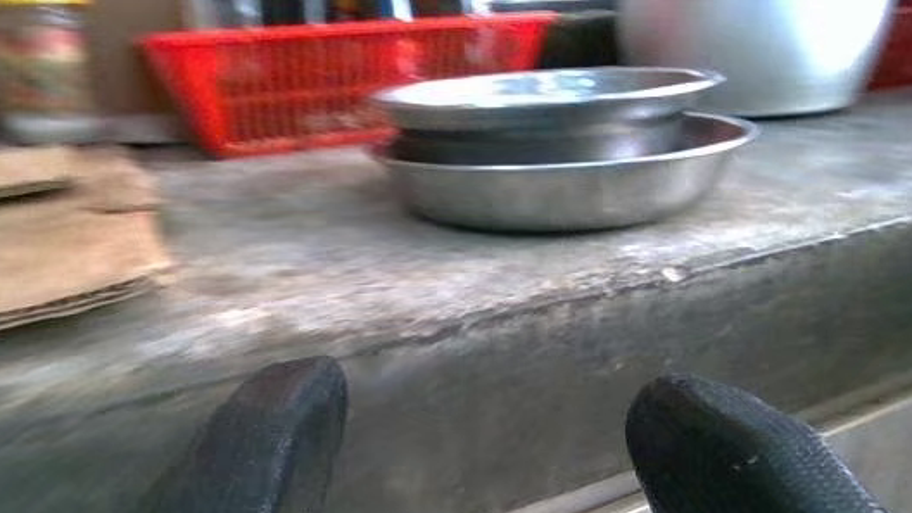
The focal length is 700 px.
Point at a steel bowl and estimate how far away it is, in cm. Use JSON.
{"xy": [627, 190], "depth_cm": 25.2}
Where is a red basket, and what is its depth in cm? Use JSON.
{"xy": [285, 87], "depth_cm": 48.2}
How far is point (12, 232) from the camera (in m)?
0.298
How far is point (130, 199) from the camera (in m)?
0.327
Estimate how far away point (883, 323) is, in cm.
29.3
